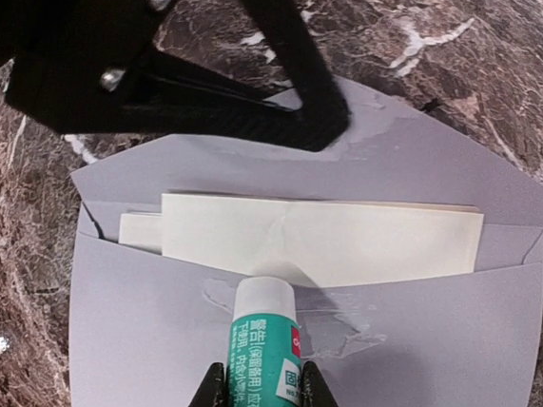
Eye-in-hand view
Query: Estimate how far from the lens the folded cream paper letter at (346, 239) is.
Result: 11.9 centimeters
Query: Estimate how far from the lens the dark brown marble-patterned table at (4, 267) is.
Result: 13.7 centimeters
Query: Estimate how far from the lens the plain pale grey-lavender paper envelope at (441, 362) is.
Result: 11.2 centimeters
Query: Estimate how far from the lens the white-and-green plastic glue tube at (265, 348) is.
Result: 8.4 centimeters
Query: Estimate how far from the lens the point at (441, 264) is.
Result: 11.8 centimeters
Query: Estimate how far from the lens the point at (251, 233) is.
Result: 12.2 centimeters
